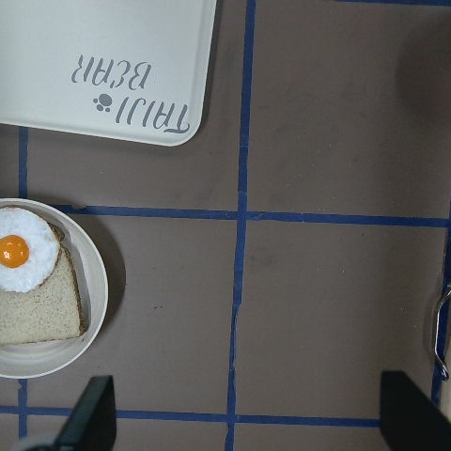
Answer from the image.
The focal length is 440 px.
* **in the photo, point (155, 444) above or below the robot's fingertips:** Below.
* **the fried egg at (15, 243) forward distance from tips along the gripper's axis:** 30.6 centimeters.
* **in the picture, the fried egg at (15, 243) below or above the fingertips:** Above.
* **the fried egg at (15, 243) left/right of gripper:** Left.
